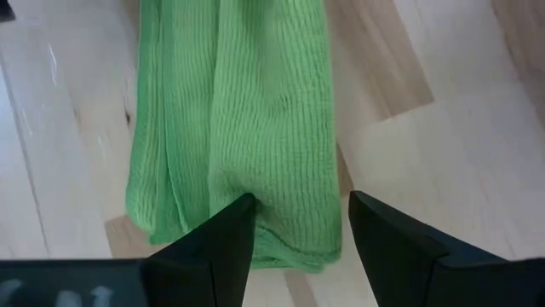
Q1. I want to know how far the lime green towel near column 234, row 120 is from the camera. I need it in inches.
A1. Approx. 4.5 inches

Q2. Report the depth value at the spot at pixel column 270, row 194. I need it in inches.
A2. Approx. 4.1 inches

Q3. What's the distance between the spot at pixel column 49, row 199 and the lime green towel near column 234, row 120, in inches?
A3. Approx. 5.4 inches

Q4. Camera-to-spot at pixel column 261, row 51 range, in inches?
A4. Approx. 4.5 inches

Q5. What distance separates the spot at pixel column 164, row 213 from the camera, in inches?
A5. Approx. 5.2 inches

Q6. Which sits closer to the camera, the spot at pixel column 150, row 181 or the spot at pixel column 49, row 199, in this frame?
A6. The spot at pixel column 150, row 181

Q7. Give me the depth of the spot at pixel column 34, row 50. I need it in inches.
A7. Approx. 6.8 inches

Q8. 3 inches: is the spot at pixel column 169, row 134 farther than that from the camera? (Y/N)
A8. Y

